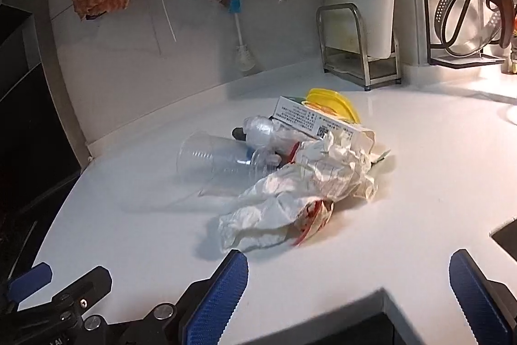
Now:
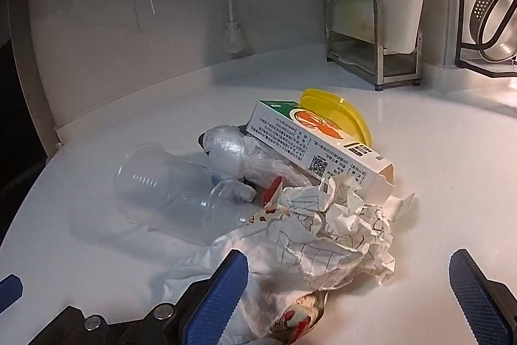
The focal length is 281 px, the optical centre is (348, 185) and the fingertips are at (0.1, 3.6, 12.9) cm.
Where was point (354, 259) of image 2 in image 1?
[347, 174]
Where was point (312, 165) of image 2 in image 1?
[319, 132]
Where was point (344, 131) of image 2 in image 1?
[338, 114]
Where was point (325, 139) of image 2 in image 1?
[326, 115]
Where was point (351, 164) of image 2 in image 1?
[343, 127]
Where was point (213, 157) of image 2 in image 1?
[250, 136]
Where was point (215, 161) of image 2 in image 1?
[251, 138]
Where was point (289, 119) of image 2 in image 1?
[301, 105]
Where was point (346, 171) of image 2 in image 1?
[340, 131]
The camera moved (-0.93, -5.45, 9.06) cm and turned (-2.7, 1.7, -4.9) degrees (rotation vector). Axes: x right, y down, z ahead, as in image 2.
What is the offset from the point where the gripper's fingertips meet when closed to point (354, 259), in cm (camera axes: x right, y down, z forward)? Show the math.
In image 1: (347, 174)
Lens distortion: small
Without the rotation = (347, 174) rotated by (2.7, -1.7, 4.9) degrees = (340, 160)
Shift in y = 160 - 259 = -99 px
Pixels from centre = 160 - 185 = -25 px
Depth = (focal length · move down - pixels from centre · move ahead) / shift = (281 · (-5.45) - (-25) · 9.06) / (-99) = (-1531.45 - (-226.5)) / (-99) = -1304.95 / (-99) = 13.2 cm
Right of the camera ≈ 0.3 cm
Down from the camera ≈ 3.6 cm
Offset = (right, down, depth) - fingertips = (0.3, 3.6, 13.2) - (0.1, 3.6, 12.9) = (0.2, 0.0, 0.3) cm
Would the fingertips close on that exact spot? yes
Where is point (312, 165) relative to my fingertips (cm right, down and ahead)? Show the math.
In image 1: (319, 132)
Lens distortion: small
Without the rotation = (319, 132) rotated by (2.7, -1.7, 4.9) degrees = (315, 115)
Shift in y = 115 - 165 = -50 px
Pixels from centre = 115 - 185 = -70 px
Depth = (focal length · move down - pixels from centre · move ahead) / shift = (281 · (-5.45) - (-70) · 9.06) / (-50) = (-1531.45 - (-634.2)) / (-50) = -897.25 / (-50) = 17.9 cm
Right of the camera = (x - centre x) · depth / focal length = (312 - 348) · 17.9 / 281 = -2.3 cm
Down from the camera = (y - centre y) · depth / focal length = (165 - 185) · 17.9 / 281 = -1.3 cm
Offset = (right, down, depth) - fingertips = (-2.3, -1.3, 17.9) - (0.1, 3.6, 12.9) = (-2.4, -4.9, 5.0) cm
Would the fingertips close on that exact spot? no
